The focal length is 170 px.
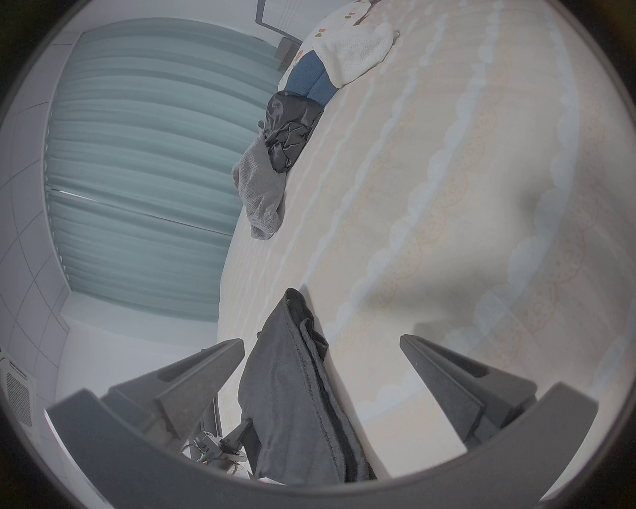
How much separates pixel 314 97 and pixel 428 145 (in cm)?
31.7

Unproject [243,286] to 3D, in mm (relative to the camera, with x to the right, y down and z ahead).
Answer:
(-240, 101, 524)

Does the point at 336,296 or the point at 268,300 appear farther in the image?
the point at 268,300

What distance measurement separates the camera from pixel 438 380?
0.053 meters

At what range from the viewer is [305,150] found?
32.1 centimetres

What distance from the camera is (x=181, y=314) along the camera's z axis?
2.015 metres

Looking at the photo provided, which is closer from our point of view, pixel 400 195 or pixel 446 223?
pixel 446 223

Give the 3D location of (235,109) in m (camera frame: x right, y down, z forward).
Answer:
(-0.636, -1.120, 0.991)

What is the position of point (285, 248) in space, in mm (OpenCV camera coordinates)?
(-55, -12, 289)

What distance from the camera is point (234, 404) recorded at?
0.439 m

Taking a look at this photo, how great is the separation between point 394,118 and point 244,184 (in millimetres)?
305

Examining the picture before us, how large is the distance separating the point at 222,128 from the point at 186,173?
47.9 cm

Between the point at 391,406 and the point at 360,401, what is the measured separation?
0.096 ft

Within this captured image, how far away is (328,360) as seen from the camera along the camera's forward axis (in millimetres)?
147

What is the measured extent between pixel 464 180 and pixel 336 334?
15.5cm

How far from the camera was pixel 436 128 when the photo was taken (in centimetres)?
9.8

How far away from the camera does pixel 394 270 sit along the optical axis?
0.116 meters

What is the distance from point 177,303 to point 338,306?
265.3 centimetres

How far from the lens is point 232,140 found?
3.723 ft

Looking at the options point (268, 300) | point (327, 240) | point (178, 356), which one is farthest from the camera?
point (178, 356)

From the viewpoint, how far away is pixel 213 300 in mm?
2096

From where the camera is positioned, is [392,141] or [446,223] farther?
[392,141]

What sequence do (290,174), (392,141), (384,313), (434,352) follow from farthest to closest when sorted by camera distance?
(290,174), (392,141), (384,313), (434,352)
